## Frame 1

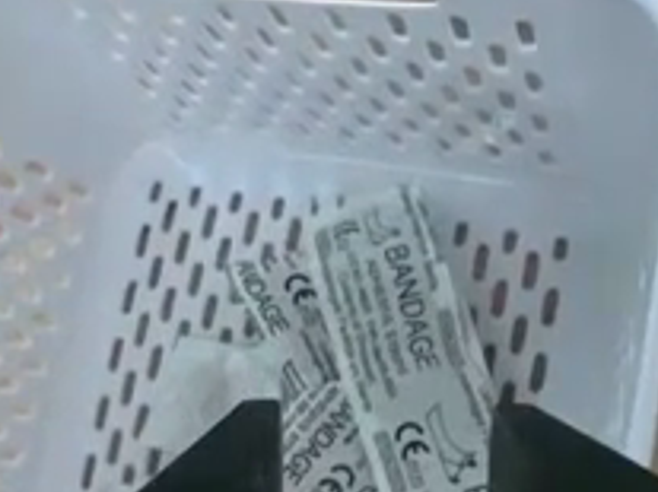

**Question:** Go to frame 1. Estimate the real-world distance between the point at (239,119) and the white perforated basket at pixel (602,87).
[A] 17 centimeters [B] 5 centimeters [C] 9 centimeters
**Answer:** [C]

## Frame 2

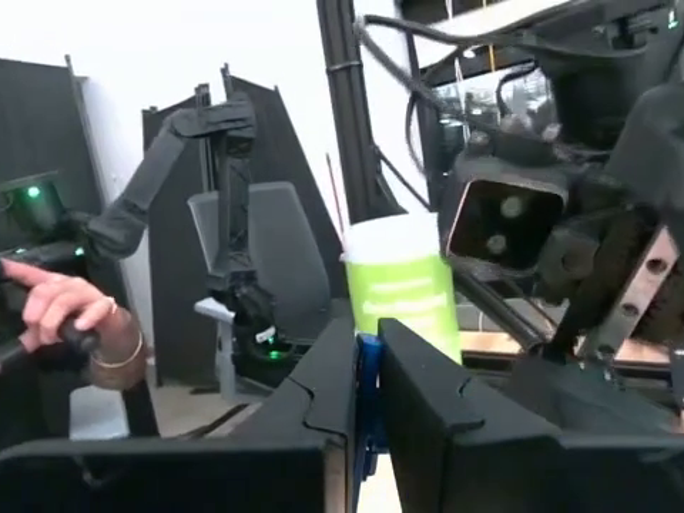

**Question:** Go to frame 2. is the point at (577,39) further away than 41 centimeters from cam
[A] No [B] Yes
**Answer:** [A]

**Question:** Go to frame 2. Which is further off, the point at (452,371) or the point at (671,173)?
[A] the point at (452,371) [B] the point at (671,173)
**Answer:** [B]

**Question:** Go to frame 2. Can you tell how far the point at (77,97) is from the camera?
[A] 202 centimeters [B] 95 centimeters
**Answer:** [A]

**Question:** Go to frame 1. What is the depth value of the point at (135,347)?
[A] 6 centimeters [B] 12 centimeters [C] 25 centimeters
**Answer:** [C]

